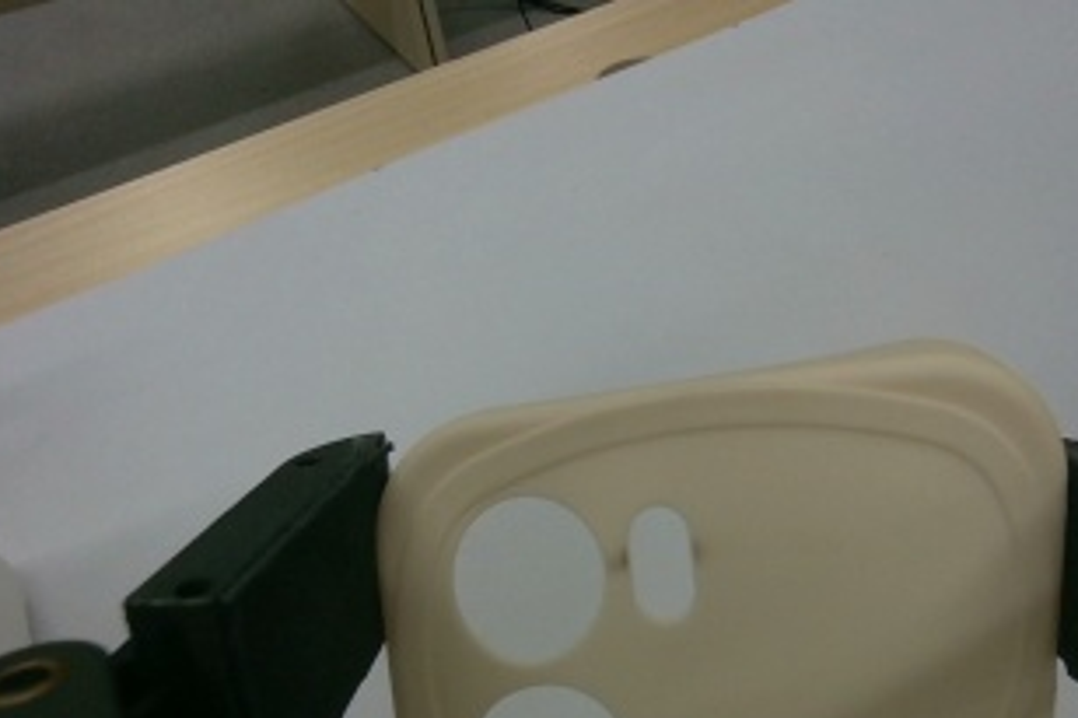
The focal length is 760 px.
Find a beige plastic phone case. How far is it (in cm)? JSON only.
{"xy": [722, 569], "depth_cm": 8.2}
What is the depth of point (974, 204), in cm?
31.5
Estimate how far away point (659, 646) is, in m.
0.081
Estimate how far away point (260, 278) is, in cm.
29.6
